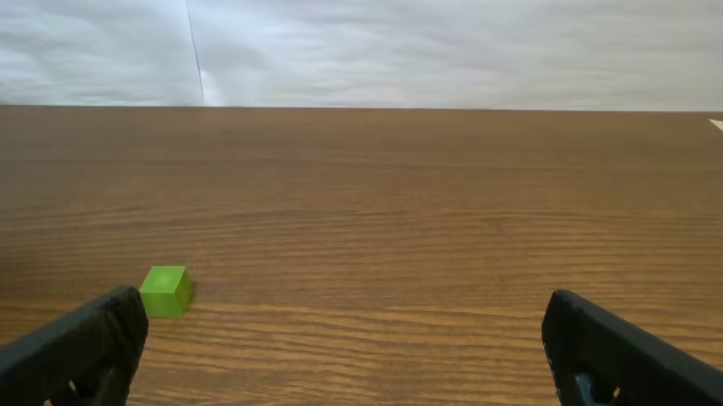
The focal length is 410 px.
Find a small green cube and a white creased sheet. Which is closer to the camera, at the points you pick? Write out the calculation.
Small green cube: pixel (166, 289), depth ≈ 28.8 cm
White creased sheet: pixel (66, 31), depth ≈ 58.3 cm
Compare the depths: 28.8 < 58.3
Answer: small green cube
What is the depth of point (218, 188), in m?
0.449
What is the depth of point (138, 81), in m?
0.623
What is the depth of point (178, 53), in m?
0.596
